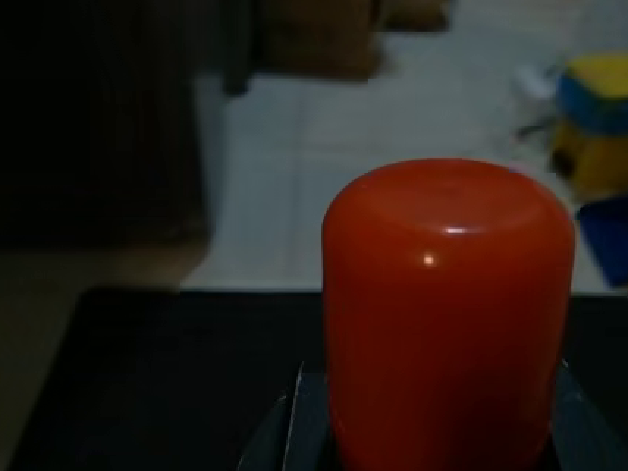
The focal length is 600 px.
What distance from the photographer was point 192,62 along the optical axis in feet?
3.41

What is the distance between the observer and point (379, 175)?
2.87 inches

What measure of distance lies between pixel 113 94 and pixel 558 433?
3.434 feet

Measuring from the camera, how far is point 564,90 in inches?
55.57

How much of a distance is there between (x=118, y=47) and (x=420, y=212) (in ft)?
3.32

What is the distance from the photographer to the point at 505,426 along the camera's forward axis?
0.06 meters

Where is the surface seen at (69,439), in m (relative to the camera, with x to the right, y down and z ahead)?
(-0.360, 0.303, 0.921)

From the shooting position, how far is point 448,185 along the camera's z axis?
0.07 m

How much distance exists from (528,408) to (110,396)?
1.00m

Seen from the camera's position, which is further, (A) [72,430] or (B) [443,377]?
(A) [72,430]

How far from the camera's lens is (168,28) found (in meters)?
0.97

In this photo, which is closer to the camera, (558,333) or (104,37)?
(558,333)

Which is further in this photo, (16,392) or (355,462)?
(16,392)

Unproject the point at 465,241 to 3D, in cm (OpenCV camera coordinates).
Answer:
(1.5, 0.1, 5.9)

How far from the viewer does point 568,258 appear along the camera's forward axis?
0.07 metres

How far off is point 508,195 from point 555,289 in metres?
0.01

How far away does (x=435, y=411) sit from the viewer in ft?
0.20

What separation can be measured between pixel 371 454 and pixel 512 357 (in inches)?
0.75

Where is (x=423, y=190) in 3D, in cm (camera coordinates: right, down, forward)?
(1.2, -0.5, 6.7)

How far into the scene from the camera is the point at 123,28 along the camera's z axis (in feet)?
3.15
